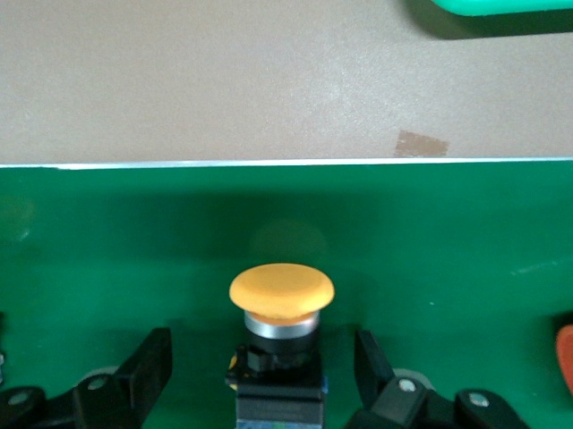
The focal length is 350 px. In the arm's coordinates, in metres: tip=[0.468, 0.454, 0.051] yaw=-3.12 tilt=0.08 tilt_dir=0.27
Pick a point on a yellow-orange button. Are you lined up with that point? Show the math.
Yellow-orange button: at (281, 290)
Where the gripper would land: (266, 341)
Gap right in the picture ≈ 0.011 m
Gap up in the picture ≈ 0.038 m
Picture right, in the arm's axes = (cos(yaw), sin(yaw)) = (cos(-3.12), sin(-3.12)) = (-1.000, -0.022)
Picture up, in the arm's axes = (-sin(yaw), cos(yaw)) = (0.022, -1.000)
Move = gap right × picture right + gap up × picture up = 0.011 × (-1.000, -0.022) + 0.038 × (0.022, -1.000) = (-0.010, -0.038) m
Target = tip + move = (0.468, 0.454) + (-0.010, -0.038) = (0.458, 0.416) m
Length of the move = √((-0.010)² + (-0.038)²) = 0.039 m
Lined up (within 0.02 m)? 0.039 ≥ 0.02, so no
